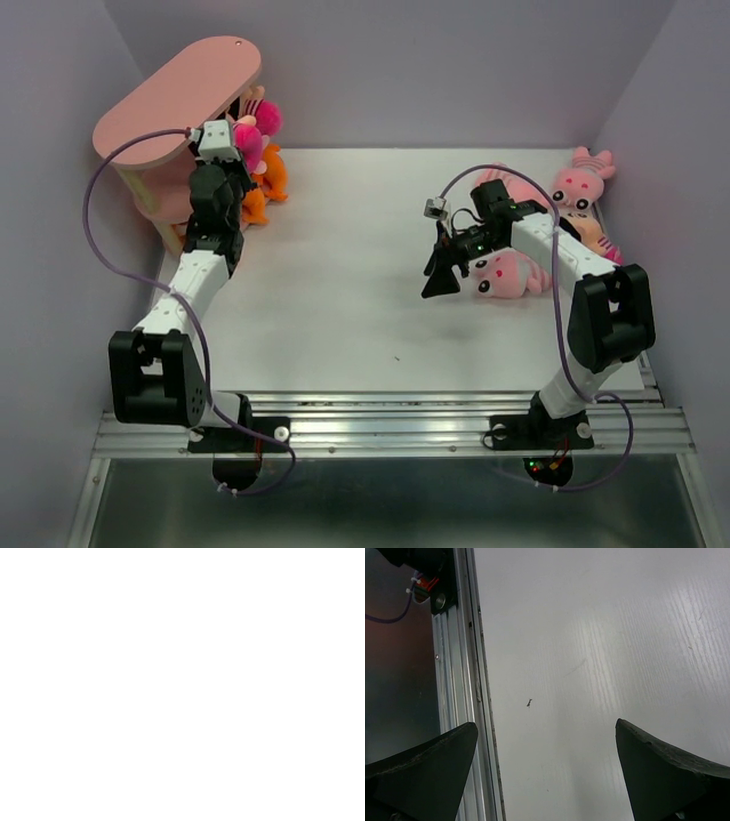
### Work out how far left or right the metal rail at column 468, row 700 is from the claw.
left by 0.135 metres

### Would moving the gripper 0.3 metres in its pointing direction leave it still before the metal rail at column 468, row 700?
no

